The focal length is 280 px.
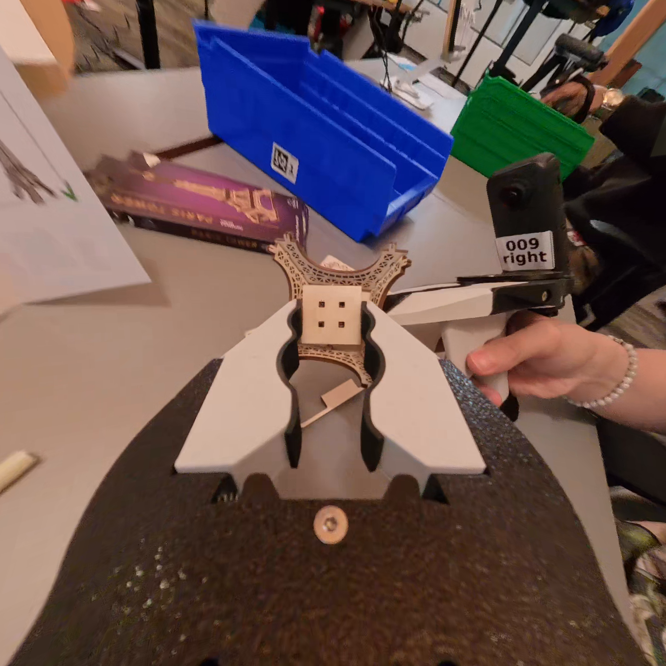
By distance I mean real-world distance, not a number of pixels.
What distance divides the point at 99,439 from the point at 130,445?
0.135 meters

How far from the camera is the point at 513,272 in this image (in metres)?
0.237

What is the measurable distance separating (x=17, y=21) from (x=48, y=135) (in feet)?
0.306

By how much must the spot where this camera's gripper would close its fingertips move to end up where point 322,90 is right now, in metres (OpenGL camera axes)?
(-0.018, 0.379, -0.301)

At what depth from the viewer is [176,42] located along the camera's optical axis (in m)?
2.256

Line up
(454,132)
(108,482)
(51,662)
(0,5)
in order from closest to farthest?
(51,662), (108,482), (0,5), (454,132)

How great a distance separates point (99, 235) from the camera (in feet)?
0.556

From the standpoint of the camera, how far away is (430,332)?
20.7 centimetres

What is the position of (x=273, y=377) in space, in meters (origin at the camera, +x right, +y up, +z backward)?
(-0.018, -0.014, -0.087)

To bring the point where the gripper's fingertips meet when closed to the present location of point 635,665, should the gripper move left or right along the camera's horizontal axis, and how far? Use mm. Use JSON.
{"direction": "right", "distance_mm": 43}

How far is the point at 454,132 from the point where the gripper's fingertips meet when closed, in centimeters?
75.9

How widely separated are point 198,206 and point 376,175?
18.0 cm

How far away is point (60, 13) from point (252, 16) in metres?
3.303

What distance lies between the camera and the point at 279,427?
7.2 centimetres

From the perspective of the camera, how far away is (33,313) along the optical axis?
18.8 centimetres

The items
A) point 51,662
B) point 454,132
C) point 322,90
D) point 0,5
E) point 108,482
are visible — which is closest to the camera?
point 51,662

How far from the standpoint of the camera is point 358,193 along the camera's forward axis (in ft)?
1.026

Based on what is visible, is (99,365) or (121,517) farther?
(99,365)

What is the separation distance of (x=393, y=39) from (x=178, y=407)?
5.130m

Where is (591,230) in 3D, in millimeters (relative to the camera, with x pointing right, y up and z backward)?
(766, 303, -826)

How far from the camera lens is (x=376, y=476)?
0.679 ft

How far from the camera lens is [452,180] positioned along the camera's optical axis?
2.002ft

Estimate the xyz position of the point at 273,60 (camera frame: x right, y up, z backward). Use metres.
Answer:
(-0.085, 0.390, -0.400)

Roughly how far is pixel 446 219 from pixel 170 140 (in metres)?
0.428

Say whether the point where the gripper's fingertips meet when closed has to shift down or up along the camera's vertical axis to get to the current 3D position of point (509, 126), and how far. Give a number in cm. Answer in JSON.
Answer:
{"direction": "up", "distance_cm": 44.0}

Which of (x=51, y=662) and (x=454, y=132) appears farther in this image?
(x=454, y=132)

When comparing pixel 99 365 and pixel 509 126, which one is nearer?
pixel 99 365
